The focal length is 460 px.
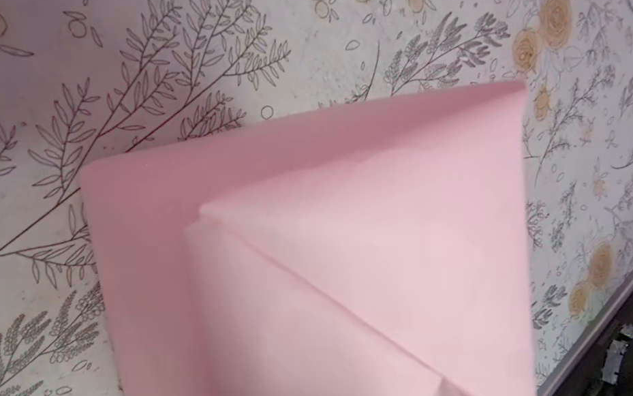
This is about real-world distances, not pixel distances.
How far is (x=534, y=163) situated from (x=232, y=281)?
321 mm

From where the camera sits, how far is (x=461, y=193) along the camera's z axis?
96 mm

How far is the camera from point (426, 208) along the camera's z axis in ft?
0.29

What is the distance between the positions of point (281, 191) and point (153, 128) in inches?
5.10

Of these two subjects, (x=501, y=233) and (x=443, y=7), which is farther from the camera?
(x=443, y=7)

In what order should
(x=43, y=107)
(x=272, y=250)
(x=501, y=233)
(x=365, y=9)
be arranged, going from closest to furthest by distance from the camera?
(x=272, y=250), (x=501, y=233), (x=43, y=107), (x=365, y=9)

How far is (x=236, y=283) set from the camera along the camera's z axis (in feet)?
0.23

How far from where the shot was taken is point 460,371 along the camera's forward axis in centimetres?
10.0

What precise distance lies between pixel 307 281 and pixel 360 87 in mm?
182

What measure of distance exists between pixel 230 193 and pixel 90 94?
0.422ft

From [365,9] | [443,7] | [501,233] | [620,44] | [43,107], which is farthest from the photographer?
[620,44]

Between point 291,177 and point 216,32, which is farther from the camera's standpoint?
point 216,32

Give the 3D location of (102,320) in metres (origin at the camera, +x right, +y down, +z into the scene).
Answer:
(-0.087, 0.046, 0.179)

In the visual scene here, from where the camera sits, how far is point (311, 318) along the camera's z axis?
0.250 ft

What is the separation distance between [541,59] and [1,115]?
0.33 meters

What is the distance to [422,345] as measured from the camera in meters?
0.09

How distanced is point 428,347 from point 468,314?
13mm

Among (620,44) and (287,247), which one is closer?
(287,247)

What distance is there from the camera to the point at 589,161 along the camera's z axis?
38.3 centimetres

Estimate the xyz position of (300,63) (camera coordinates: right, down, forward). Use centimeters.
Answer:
(-0.9, -5.9, 22.2)

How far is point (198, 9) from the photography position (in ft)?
0.63

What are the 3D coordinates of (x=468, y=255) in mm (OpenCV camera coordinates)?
(32, 12, 99)

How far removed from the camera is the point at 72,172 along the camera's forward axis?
0.17 metres
